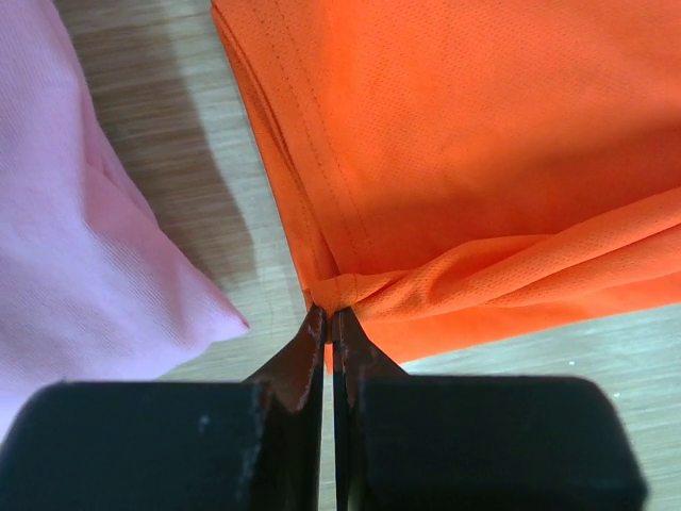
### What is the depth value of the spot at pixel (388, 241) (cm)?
17.3 cm.

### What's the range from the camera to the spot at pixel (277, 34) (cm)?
Looks like 13.0 cm.

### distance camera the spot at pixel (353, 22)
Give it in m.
That's 0.132 m.

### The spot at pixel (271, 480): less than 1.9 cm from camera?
no

